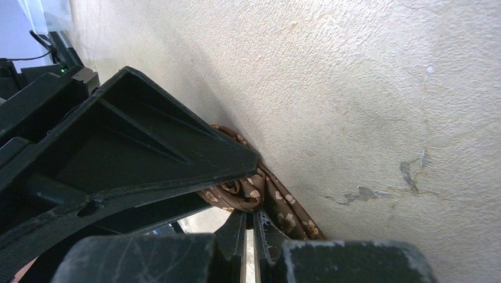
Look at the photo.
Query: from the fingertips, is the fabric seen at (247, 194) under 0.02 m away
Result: yes
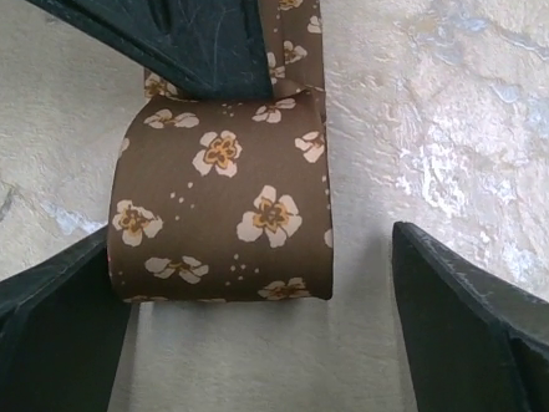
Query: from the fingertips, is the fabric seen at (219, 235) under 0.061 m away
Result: yes
